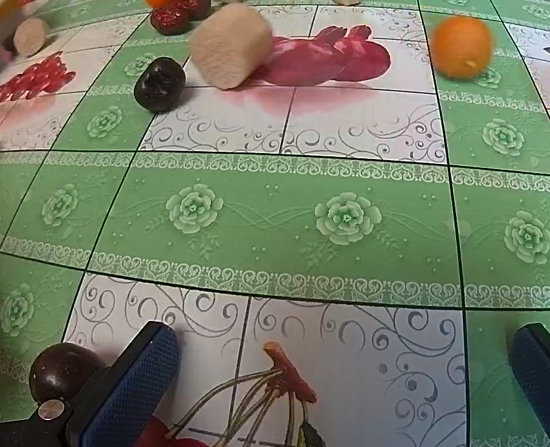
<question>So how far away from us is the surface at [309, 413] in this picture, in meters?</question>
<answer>0.100 m.</answer>
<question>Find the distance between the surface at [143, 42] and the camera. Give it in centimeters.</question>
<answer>23.1 cm.</answer>
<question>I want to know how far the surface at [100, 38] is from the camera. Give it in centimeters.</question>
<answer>24.9 cm.</answer>
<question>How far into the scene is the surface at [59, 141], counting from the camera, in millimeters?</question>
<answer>186 mm.</answer>
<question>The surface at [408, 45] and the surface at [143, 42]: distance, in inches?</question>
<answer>6.6 in.</answer>
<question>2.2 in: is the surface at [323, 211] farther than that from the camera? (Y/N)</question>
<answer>Y.</answer>
